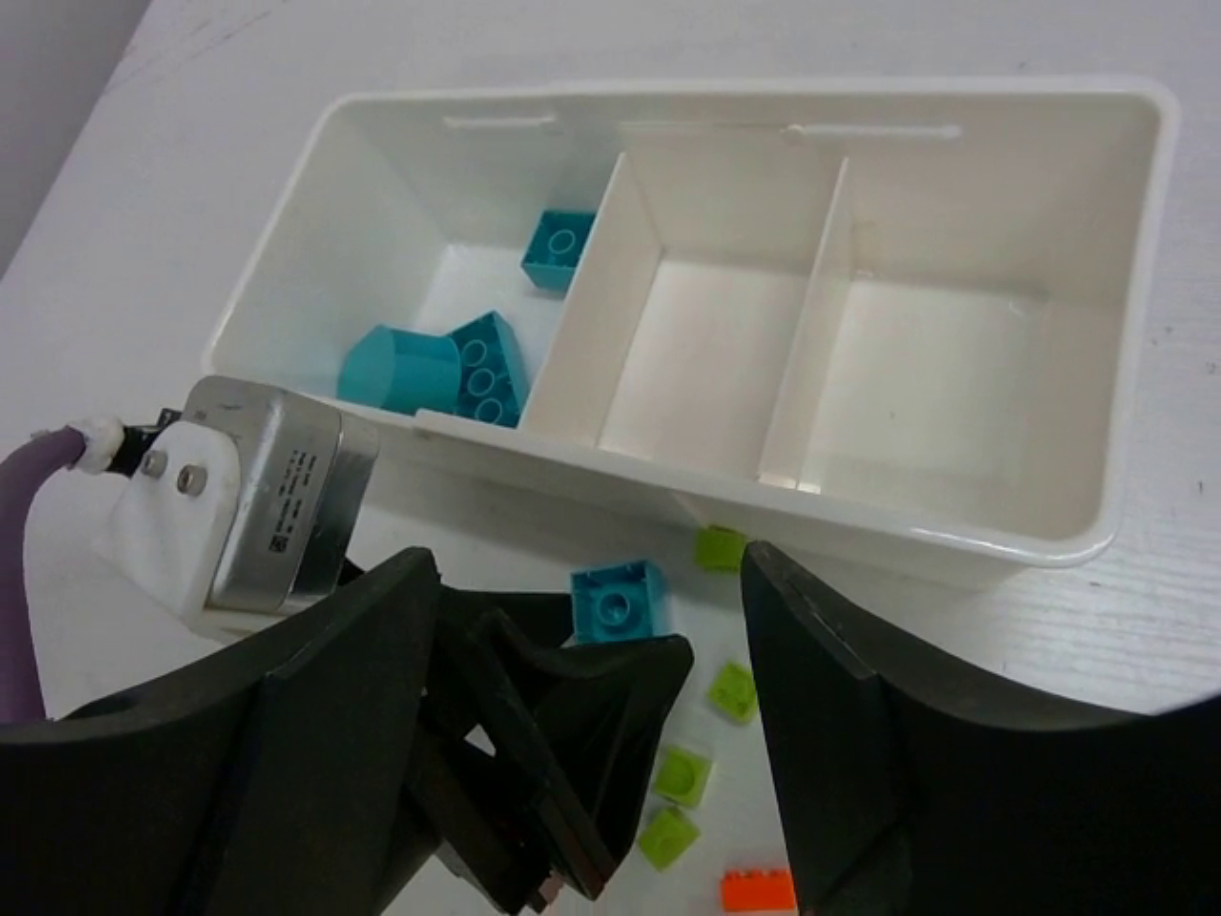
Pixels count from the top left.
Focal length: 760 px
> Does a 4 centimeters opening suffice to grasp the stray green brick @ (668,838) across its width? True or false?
True
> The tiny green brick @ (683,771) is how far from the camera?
About 26.4 centimeters
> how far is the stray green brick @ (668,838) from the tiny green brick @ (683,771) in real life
About 2.2 centimeters
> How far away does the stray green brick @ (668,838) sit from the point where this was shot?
About 25.8 centimeters
